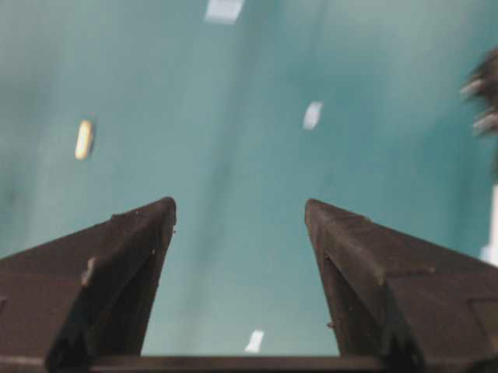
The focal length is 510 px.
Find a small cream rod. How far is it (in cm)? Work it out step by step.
Position in the image: (85, 138)
Opposite edges: (82, 160), (88, 119)
Span in the image = √((88 - 82)² + (160 - 119)²) = 41 px
Actual span ≈ 3.3 cm
Depth = focal length · actual span / span in the image = 510 · 3.3 / 41 = 41.0 cm
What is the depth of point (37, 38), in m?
0.390
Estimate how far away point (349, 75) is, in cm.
44.1
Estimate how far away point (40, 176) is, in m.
0.402
